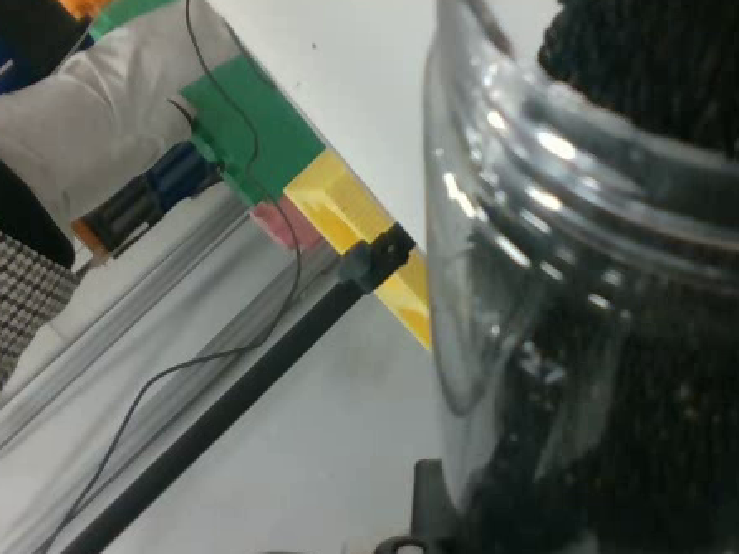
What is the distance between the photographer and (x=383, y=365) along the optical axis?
1.650 meters

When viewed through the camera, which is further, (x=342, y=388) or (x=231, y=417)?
(x=342, y=388)

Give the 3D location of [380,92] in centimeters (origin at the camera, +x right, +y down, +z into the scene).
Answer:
(0.6, -10.2, 55.9)

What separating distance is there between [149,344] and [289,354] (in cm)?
207.0

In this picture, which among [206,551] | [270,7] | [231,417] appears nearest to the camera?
[270,7]

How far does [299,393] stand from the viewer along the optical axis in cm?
179.6

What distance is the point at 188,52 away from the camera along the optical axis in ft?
6.138

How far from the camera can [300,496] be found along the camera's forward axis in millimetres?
1540

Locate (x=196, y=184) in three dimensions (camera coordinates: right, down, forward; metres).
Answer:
(-0.443, -0.236, 2.629)

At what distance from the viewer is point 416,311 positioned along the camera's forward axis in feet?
3.238

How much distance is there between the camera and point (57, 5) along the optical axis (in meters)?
2.357

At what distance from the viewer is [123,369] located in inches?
108.65

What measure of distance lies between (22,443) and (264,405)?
4.170ft

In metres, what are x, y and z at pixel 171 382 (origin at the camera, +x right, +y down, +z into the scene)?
(-0.474, 0.254, 2.433)

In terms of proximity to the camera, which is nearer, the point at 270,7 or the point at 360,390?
the point at 270,7

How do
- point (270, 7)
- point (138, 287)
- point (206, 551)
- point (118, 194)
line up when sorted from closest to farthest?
point (270, 7), point (206, 551), point (118, 194), point (138, 287)

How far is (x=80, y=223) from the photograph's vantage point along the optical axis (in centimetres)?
242.2

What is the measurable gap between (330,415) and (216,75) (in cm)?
85.4

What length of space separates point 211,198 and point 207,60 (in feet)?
4.043

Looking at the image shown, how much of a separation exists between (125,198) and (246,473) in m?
1.006

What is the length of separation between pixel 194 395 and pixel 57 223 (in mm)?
685

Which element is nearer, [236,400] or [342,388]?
[236,400]

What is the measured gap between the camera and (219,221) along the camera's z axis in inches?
121.99
